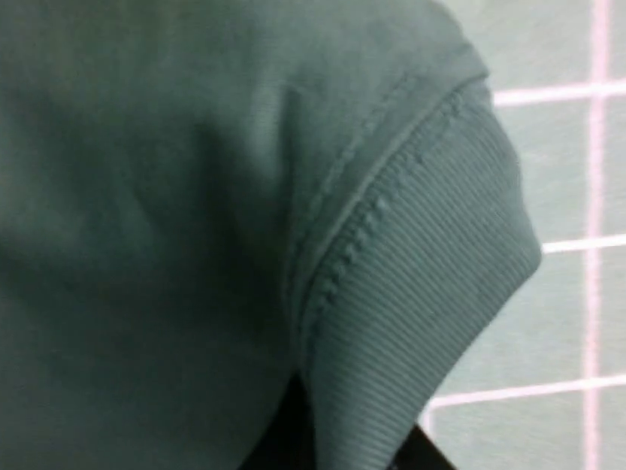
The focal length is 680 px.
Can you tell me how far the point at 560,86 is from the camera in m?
0.169

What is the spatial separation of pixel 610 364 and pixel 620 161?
5.5 cm

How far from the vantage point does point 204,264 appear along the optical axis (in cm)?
16.1

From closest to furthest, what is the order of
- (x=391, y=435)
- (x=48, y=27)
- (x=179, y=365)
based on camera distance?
(x=391, y=435)
(x=48, y=27)
(x=179, y=365)

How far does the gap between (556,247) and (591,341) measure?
1.12 inches

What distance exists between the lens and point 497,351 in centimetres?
18.2

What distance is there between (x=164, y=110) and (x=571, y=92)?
0.099 metres

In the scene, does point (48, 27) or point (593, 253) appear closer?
point (48, 27)

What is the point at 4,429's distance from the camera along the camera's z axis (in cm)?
17.8

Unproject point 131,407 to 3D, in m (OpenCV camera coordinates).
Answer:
(-0.047, 0.045, 0.177)

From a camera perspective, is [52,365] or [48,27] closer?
[48,27]

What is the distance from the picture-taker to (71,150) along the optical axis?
0.156 metres

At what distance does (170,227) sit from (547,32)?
0.333ft

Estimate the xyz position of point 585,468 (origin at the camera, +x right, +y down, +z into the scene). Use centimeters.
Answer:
(7.6, 6.5, 18.9)

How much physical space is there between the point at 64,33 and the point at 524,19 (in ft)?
0.348

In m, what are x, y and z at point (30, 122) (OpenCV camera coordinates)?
(-0.064, -0.025, 0.155)

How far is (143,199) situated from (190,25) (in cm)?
4.1

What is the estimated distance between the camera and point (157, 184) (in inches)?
6.19

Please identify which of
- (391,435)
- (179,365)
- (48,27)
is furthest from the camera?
(179,365)

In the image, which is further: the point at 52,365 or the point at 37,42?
the point at 52,365

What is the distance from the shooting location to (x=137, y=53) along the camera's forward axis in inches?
5.91

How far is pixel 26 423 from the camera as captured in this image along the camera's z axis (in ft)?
0.584

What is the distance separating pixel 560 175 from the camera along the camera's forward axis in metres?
0.174
